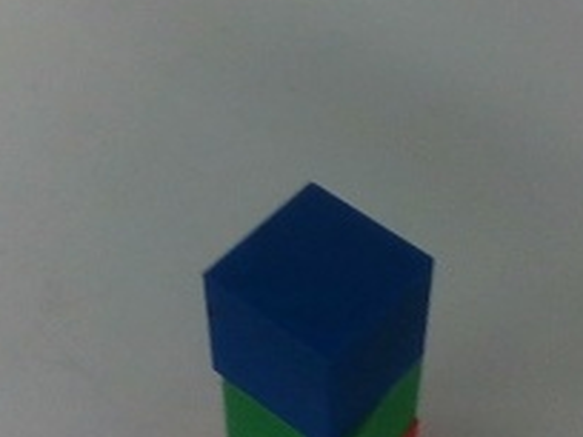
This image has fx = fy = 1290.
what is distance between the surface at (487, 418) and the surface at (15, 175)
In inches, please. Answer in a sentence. I'd say 9.8 inches.
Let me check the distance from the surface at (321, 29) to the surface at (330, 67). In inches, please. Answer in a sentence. I'd say 1.2 inches.
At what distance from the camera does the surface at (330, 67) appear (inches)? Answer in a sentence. The camera is 25.9 inches from the surface at (330, 67).
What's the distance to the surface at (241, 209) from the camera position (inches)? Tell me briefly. Estimated at 23.4 inches.
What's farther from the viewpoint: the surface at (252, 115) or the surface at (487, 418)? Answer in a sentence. The surface at (252, 115) lies farther out.
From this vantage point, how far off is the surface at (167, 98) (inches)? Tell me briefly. 25.3 inches.
